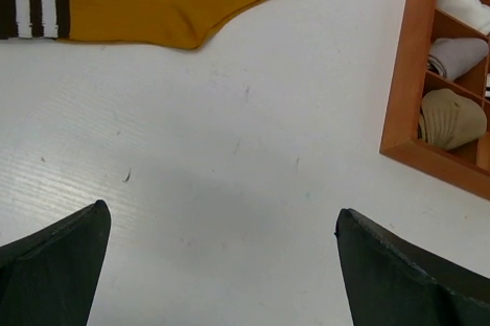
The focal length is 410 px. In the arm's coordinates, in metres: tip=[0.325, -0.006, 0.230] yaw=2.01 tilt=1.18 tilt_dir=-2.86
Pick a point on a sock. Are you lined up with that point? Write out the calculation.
Sock: at (176, 2)
Going straight down, the gripper lands at: (143, 252)
Offset right in the picture ≈ 0.012 m
Offset up in the picture ≈ 0.239 m
Picture right, in the arm's axes = (cos(yaw), sin(yaw)) = (cos(2.01), sin(2.01)) = (-0.425, 0.905)
Picture up, in the arm's axes = (-sin(yaw), cos(yaw)) = (-0.905, -0.425)
Move = offset right * picture right + offset up * picture up = 0.012 * (-0.425, 0.905) + 0.239 * (-0.905, -0.425) = (-0.221, -0.091) m
New position = tip + move = (0.325, -0.006) + (-0.221, -0.091) = (0.104, -0.097) m
Distance to move = sqrt((-0.221)^2 + (-0.091)^2) = 0.239 m
Lined up (within 0.02 m)? 0.239 >= 0.02, so no
